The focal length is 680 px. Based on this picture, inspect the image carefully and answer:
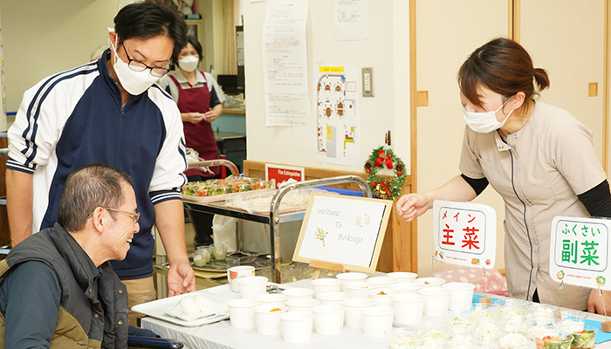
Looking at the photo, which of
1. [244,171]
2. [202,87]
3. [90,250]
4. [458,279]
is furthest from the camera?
[202,87]

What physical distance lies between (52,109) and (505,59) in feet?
5.43

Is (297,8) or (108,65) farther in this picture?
(297,8)

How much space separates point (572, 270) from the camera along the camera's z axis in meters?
2.23

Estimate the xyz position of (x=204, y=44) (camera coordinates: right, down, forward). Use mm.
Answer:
(-1603, -2061, 10891)

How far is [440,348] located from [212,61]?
9.37 meters

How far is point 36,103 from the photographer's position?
2.54 meters

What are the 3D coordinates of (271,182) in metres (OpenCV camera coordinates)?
(-0.22, 0.05, 4.44)

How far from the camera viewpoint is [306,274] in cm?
362

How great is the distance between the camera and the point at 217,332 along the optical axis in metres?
2.22

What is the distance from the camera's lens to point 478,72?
8.03 feet

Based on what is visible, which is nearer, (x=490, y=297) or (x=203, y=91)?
(x=490, y=297)

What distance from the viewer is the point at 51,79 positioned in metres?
2.61

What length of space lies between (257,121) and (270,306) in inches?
112

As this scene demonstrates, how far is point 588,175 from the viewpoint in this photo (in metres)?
2.34

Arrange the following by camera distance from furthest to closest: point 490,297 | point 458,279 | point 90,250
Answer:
point 458,279 > point 490,297 > point 90,250

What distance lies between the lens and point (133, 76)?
2582mm

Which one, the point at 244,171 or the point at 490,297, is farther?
the point at 244,171

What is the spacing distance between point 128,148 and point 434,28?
232 centimetres

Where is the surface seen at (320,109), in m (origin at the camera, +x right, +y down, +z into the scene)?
(0.10, -0.43, 4.48)

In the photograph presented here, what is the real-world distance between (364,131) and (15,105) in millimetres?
5166

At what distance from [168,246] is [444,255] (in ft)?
3.65

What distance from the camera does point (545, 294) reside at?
2.53 meters
